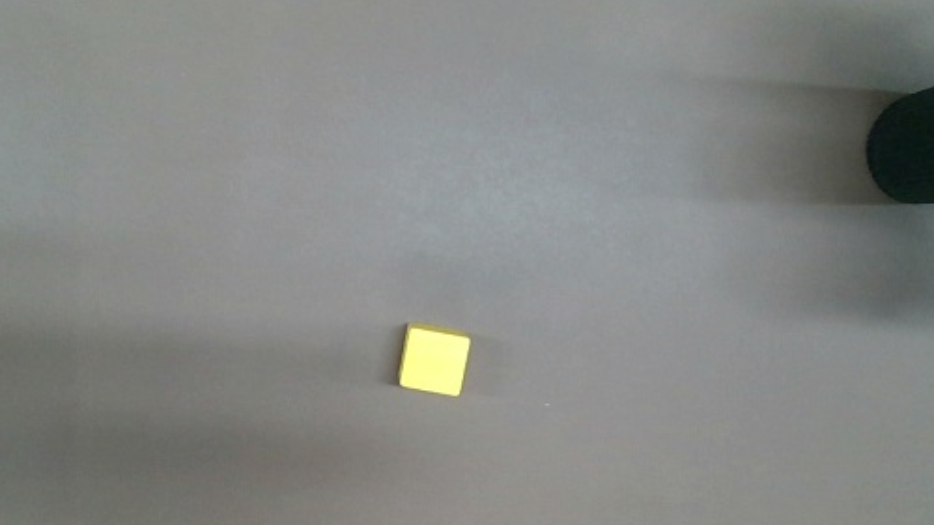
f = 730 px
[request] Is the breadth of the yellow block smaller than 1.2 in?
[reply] No
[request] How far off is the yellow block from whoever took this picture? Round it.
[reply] I'd say 23 in.
